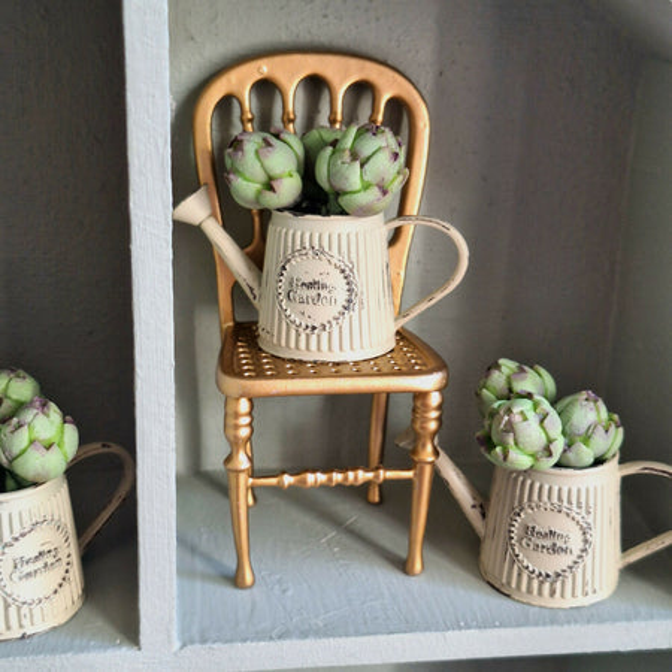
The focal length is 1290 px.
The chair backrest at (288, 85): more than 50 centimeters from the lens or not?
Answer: no
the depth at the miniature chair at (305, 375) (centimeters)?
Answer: approximately 20.9 centimeters
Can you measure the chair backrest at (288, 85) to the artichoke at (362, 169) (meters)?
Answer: approximately 0.035 meters
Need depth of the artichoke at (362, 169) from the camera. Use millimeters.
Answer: approximately 202 millimeters
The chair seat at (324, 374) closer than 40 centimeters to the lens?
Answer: yes
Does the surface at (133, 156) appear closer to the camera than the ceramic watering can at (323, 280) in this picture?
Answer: yes
